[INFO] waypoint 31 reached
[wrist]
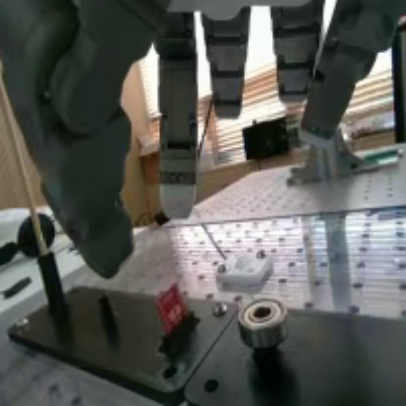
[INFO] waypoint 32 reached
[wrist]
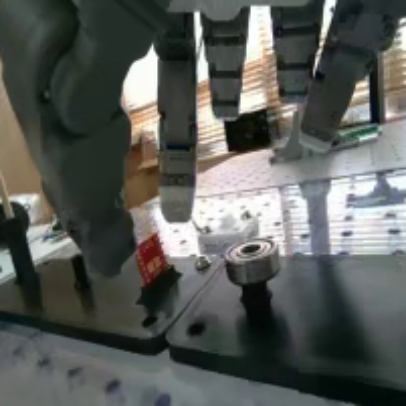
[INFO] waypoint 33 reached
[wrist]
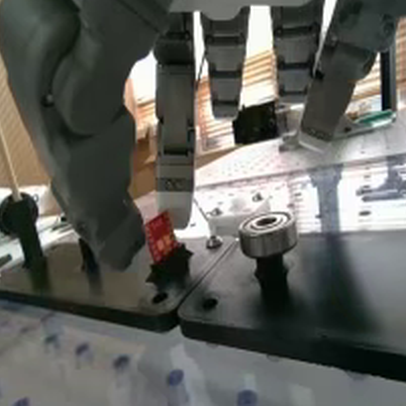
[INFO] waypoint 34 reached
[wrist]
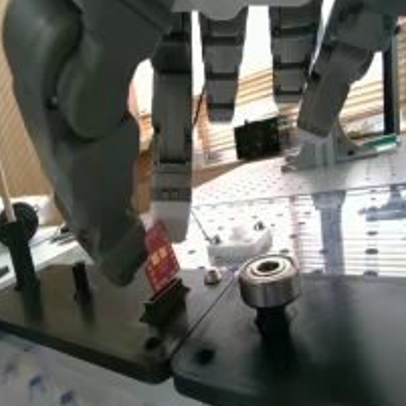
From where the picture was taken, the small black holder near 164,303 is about 13 cm away.
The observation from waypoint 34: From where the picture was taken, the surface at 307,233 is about 20 cm away.
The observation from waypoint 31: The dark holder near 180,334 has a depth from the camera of 16 cm.
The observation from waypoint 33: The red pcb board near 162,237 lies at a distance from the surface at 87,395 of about 7 cm.
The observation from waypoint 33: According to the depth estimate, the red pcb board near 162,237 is 15 cm from the camera.
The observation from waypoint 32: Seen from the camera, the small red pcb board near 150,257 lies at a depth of 15 cm.
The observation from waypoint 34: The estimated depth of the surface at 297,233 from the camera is 21 cm.
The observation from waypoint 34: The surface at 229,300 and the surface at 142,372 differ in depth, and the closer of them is the surface at 142,372.
